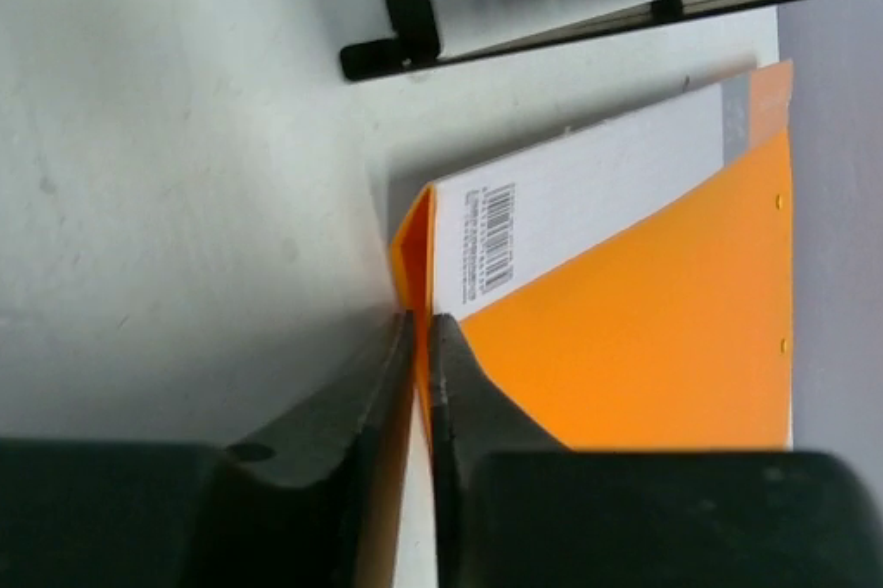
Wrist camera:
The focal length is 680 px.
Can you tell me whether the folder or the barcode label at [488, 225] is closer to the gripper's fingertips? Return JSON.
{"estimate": "barcode label"}
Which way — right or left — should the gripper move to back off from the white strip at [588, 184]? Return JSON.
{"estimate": "left"}
